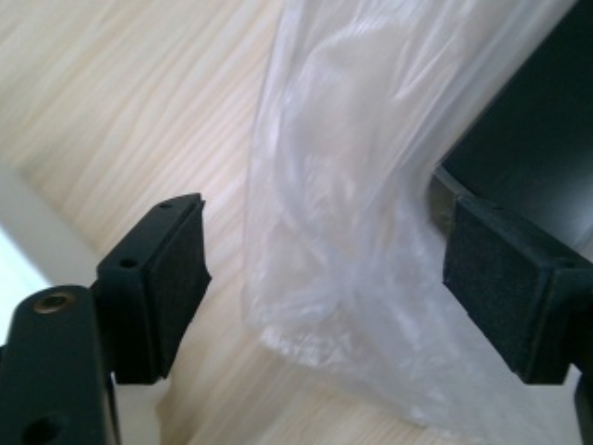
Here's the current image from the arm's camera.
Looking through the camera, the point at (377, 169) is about 19.4 centimetres away.
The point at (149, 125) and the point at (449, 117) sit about 16.0 centimetres from each other.
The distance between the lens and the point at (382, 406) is 16.9 centimetres.
